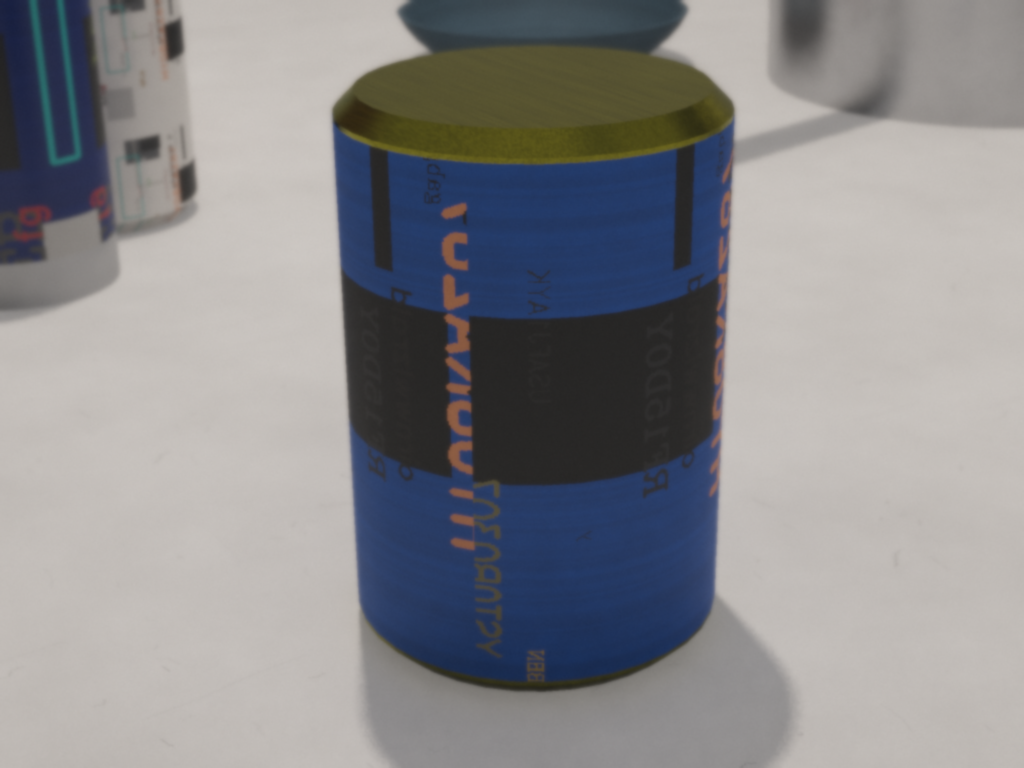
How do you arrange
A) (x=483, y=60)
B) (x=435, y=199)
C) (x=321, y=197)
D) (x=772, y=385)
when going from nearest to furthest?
(x=435, y=199) → (x=483, y=60) → (x=772, y=385) → (x=321, y=197)

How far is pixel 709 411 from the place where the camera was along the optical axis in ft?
1.01

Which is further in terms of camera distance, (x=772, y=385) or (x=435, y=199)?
(x=772, y=385)

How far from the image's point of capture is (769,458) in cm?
40.7

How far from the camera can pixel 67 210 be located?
505 mm

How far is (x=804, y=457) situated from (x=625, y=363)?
0.13 meters

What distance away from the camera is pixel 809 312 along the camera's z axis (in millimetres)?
499

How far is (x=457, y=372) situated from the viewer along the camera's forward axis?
0.29 metres

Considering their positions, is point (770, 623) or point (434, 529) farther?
point (770, 623)

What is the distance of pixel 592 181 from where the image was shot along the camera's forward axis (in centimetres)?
27.1

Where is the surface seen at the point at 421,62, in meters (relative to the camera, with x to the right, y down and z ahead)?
(-0.018, -0.062, 0.318)

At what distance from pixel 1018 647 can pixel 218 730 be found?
15.7 centimetres

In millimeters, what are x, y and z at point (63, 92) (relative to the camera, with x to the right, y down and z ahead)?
(-135, -87, 493)

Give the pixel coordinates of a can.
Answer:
[535,356]

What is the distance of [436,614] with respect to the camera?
30.9cm

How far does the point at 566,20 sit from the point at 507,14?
0.03 metres

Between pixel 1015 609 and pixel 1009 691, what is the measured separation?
31mm

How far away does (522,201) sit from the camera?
0.27 metres
